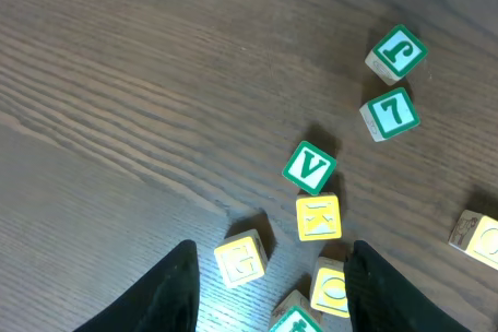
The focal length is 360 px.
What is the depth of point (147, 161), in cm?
29.9
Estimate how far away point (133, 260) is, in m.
0.294
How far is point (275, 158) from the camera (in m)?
0.290
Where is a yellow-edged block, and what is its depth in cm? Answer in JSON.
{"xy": [316, 208], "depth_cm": 25.4}
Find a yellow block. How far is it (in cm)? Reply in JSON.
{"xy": [328, 288], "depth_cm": 25.0}
